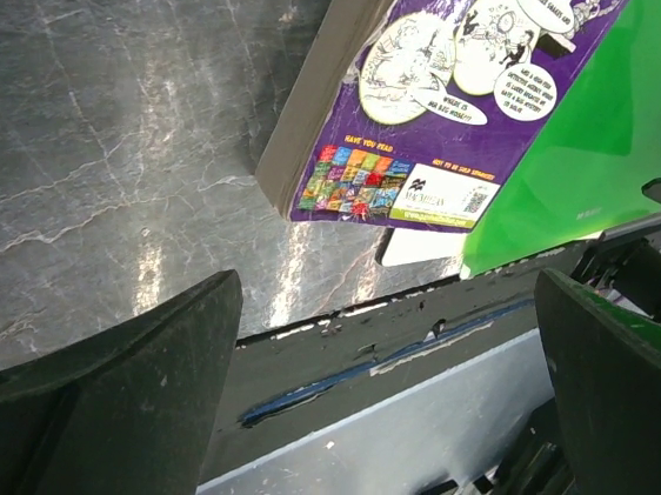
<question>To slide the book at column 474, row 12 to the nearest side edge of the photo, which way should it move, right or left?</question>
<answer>right</answer>
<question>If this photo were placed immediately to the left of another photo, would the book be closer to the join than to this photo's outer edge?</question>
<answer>yes</answer>
